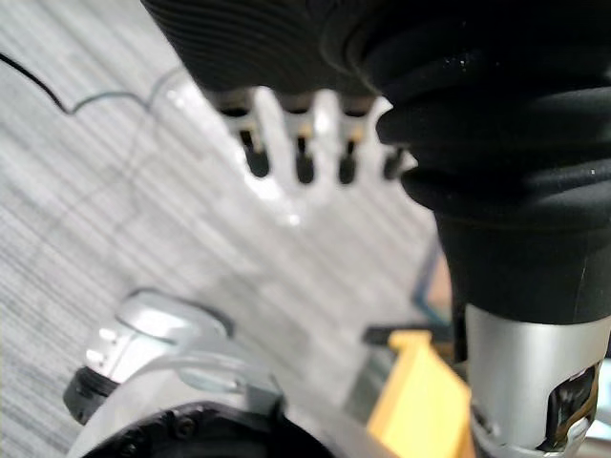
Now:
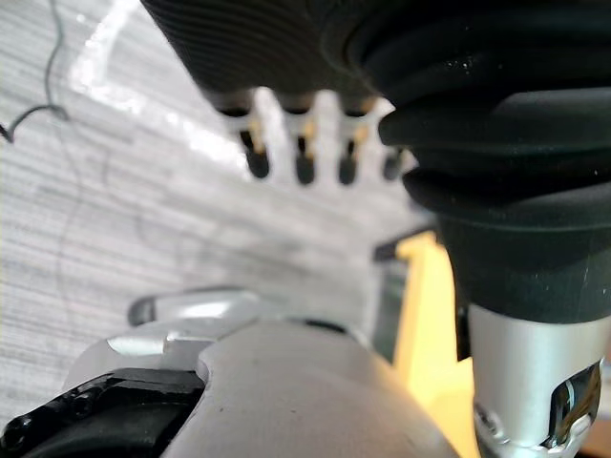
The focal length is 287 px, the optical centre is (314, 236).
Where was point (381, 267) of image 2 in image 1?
[368, 348]
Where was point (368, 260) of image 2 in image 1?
[357, 337]
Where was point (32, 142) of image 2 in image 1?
[120, 129]
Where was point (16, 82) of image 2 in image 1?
[130, 80]
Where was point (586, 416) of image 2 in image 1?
on the gripper
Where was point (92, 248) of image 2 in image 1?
[124, 231]
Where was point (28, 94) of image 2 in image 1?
[135, 92]
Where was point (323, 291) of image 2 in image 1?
[307, 351]
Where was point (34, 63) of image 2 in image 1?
[151, 72]
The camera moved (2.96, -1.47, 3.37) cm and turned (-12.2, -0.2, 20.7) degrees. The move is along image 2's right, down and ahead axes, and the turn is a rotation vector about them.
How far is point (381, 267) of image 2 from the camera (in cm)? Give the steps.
Same point in image 1: (368, 348)
Lens distortion: small
Corrected for the turn = (368, 348) rotated by (12.2, 0.2, -20.7) degrees = (390, 259)
Parallax in x = 390 - 381 = 9 px, too small to triangulate
Estimated depth: about 64.2 cm
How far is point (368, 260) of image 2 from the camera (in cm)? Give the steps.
Same point in image 1: (357, 337)
Lens distortion: small
Corrected for the turn = (357, 337) rotated by (12.2, 0.2, -20.7) degrees = (377, 253)
Parallax in x = 377 - 368 = 9 px, too small to triangulate
Estimated depth: about 63.3 cm
